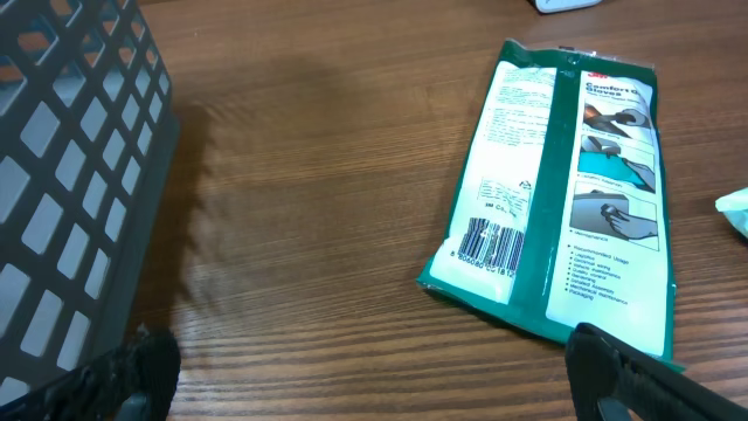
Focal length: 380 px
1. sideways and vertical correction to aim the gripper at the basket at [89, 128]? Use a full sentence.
Relative to where the gripper currently aims, the basket lies 16 centimetres left and 2 centimetres up.
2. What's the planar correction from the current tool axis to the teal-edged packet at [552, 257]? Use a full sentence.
Aligning the claw with the teal-edged packet at [552, 257] in gripper coordinates takes 11 centimetres right and 5 centimetres down.
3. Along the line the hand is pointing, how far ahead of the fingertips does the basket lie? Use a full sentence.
The fingertips would draw level with the basket after a forward move of 14 centimetres.
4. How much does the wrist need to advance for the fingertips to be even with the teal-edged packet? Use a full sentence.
Projected onto the approach axis, the distance from the fingertips to the teal-edged packet comes to 12 centimetres.
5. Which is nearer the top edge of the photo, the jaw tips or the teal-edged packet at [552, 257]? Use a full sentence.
The teal-edged packet at [552, 257] is closer to the top edge than the jaw tips.
